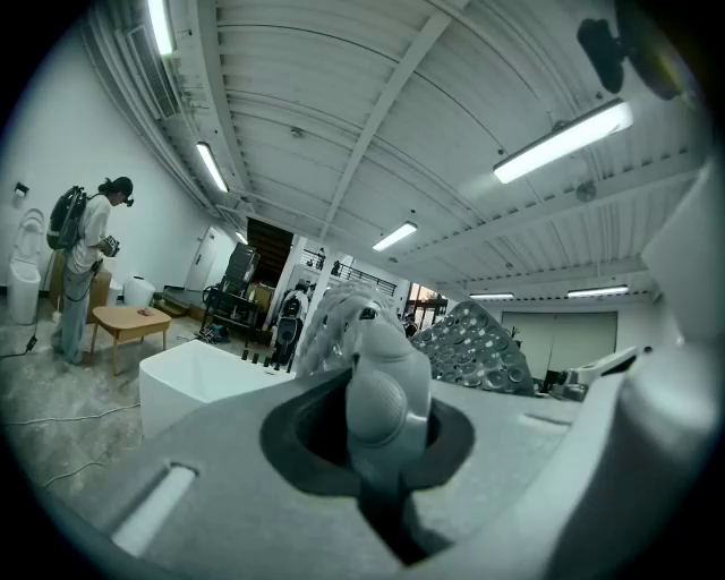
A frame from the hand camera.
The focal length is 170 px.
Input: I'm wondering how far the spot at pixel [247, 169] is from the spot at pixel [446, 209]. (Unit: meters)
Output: About 3.061 meters.
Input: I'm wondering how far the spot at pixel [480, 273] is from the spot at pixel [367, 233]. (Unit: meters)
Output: About 2.622 meters.
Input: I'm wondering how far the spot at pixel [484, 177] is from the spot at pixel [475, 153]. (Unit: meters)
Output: About 0.304 meters.
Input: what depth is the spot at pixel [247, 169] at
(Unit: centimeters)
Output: 212.9 centimeters.
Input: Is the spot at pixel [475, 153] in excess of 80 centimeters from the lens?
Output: yes
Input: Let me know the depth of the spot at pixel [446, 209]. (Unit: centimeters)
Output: About 199.8 centimeters from the camera.
